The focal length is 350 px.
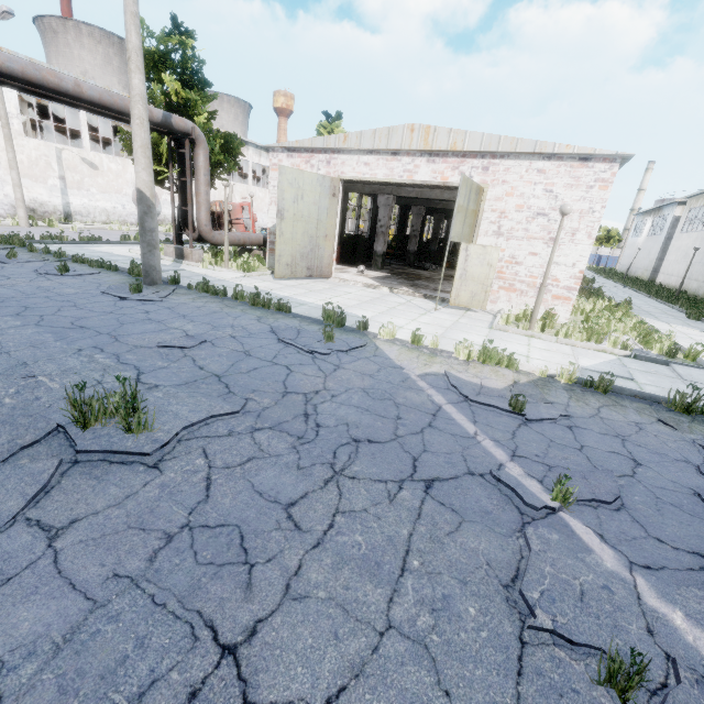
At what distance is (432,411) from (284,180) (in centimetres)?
1066

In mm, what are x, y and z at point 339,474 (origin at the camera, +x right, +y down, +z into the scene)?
(-125, 1207, 3465)

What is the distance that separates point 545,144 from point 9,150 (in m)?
27.3

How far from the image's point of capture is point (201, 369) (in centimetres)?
538

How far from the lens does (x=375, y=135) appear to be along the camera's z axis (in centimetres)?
1266

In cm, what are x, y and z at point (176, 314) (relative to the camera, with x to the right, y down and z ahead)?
(-395, -85, 792)

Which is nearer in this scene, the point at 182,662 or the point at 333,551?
the point at 182,662

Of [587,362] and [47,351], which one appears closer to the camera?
[47,351]

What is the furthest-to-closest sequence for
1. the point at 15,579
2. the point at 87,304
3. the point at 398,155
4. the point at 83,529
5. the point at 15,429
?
the point at 398,155 > the point at 87,304 > the point at 15,429 > the point at 83,529 > the point at 15,579

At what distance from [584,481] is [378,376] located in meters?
3.08

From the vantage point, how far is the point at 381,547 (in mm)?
2729

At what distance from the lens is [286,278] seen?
14.1 metres

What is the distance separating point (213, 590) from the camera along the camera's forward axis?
228cm

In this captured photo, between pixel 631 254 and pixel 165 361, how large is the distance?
5721cm

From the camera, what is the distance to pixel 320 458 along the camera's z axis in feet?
12.1

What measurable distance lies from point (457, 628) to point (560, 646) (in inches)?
25.3

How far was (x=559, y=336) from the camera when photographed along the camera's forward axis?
9766 mm

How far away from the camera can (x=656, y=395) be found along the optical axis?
20.1 feet

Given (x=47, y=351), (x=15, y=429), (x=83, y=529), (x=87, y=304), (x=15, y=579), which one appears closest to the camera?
(x=15, y=579)

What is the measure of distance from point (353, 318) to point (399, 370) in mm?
3419

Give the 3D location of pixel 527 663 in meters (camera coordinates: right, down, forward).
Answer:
(1.04, 1.84, 2.08)

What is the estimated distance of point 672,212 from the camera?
3503 cm

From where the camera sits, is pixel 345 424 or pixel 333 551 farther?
pixel 345 424
